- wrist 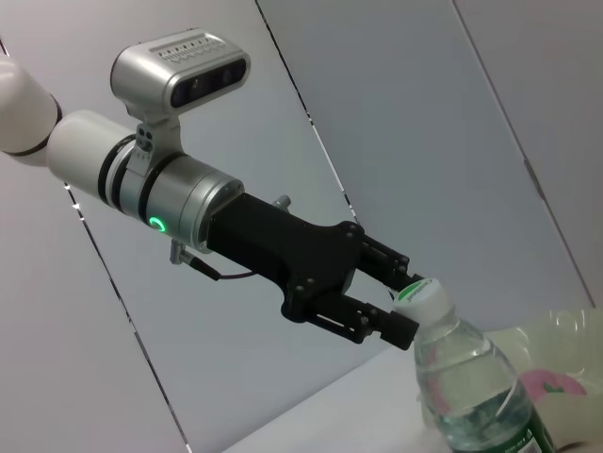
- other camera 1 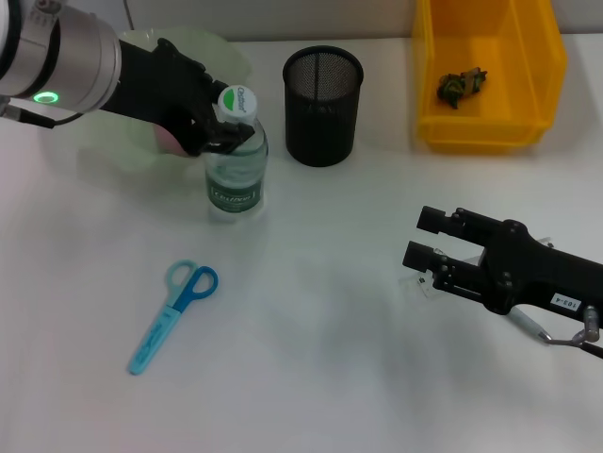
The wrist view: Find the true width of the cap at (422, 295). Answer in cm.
The cap at (422, 295): about 3.1 cm.
